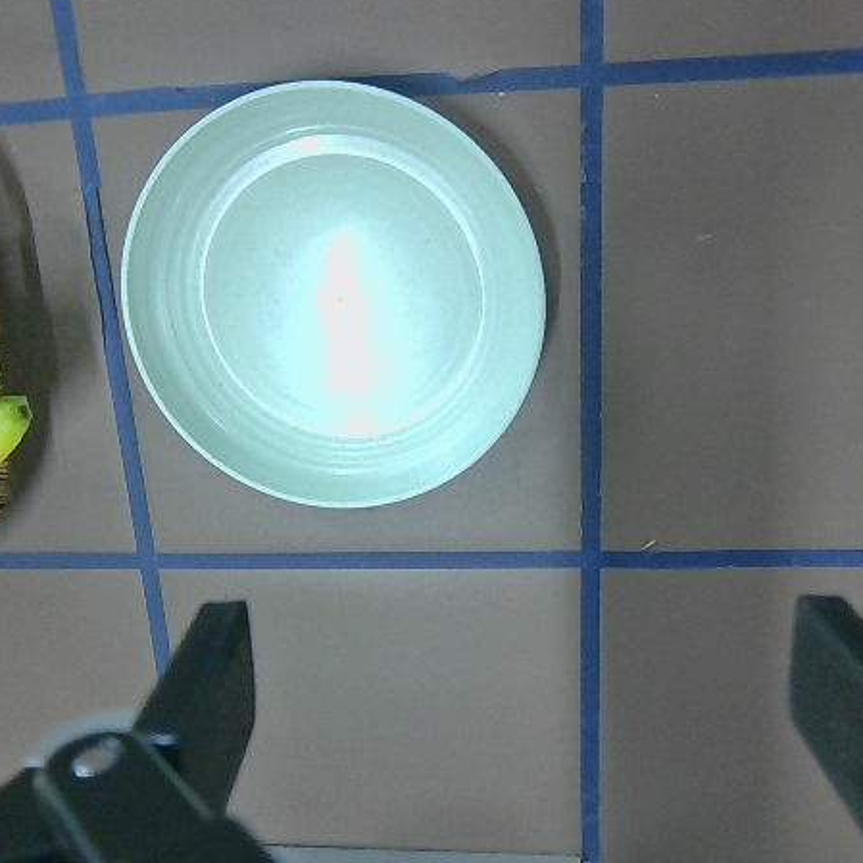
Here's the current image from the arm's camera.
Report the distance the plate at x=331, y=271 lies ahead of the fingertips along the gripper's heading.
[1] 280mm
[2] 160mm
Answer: 1
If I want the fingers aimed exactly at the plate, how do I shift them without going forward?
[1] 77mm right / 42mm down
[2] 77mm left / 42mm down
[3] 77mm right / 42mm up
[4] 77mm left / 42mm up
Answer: 4
